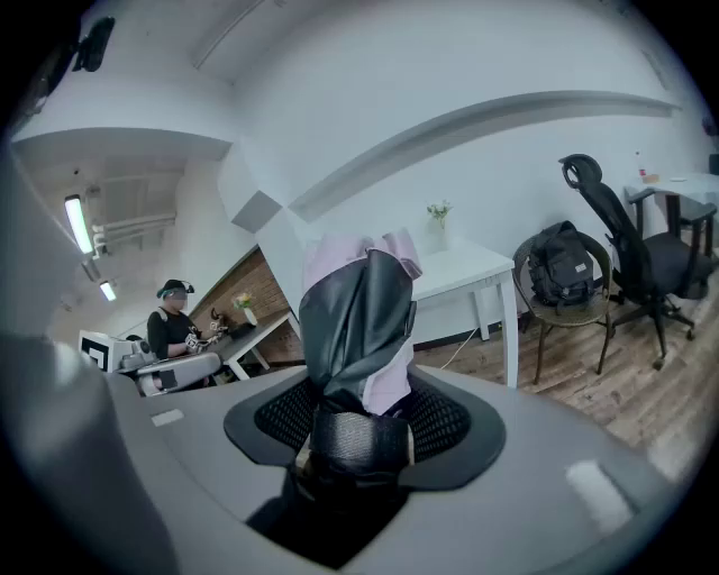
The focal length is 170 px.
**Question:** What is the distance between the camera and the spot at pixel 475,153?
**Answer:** 73.2 cm

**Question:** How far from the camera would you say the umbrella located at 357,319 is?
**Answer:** 8.3 cm

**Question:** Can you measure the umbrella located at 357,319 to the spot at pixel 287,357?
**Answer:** 240.2 cm

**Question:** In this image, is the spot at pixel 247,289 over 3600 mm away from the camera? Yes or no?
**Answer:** No

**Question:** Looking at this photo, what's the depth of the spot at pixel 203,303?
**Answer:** 250.5 cm

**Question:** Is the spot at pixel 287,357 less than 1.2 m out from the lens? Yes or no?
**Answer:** No

